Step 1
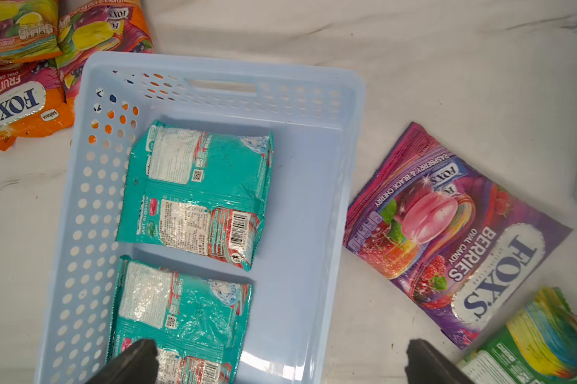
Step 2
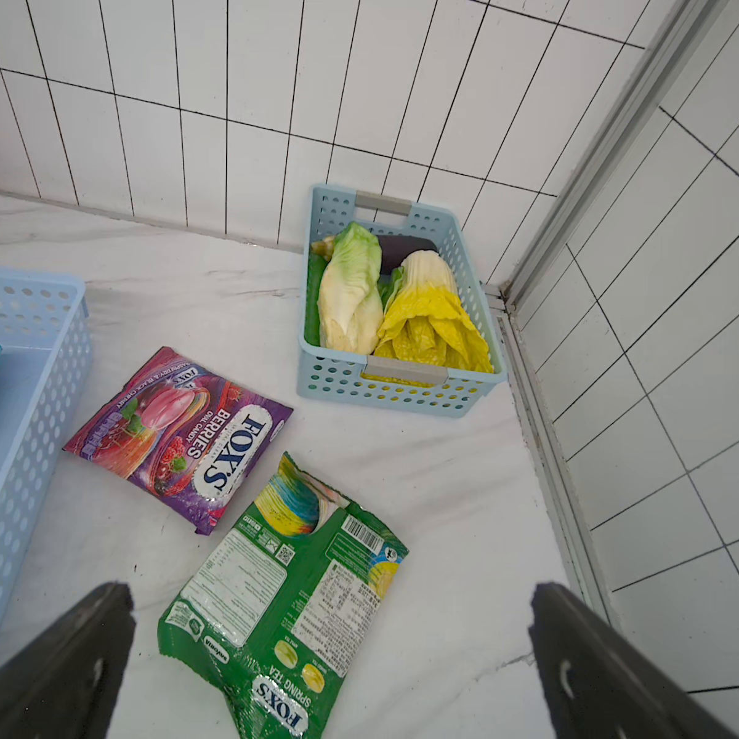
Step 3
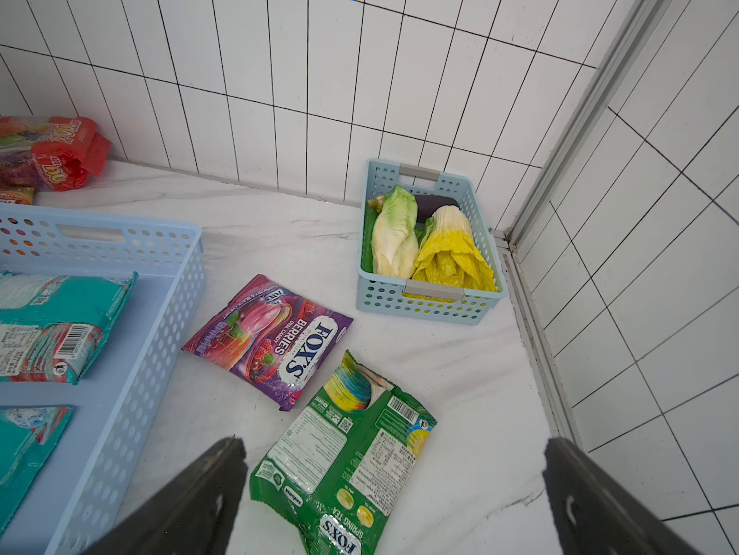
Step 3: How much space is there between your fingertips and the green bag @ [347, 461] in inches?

around 10.2 inches

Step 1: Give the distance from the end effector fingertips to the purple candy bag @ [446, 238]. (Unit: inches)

around 8.0 inches

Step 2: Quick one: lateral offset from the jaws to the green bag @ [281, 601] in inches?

left by 1.5 inches

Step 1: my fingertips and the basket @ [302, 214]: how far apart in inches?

around 7.5 inches

